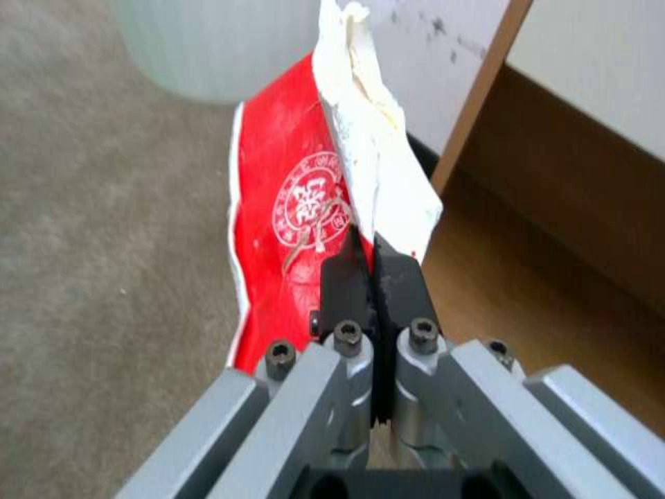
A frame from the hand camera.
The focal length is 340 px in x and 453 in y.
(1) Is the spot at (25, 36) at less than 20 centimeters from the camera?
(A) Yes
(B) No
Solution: B
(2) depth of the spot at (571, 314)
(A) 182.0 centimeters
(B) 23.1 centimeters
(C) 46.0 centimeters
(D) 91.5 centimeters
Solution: C
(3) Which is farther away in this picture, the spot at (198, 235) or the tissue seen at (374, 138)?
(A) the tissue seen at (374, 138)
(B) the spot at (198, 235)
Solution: B
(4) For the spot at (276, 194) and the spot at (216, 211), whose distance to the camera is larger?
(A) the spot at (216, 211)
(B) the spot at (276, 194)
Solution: A
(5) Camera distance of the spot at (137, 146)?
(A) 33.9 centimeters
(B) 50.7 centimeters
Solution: B
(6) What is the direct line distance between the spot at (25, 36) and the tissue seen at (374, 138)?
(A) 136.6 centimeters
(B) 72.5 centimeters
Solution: B
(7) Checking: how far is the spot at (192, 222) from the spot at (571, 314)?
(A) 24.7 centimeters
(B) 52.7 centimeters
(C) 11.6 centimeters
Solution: B
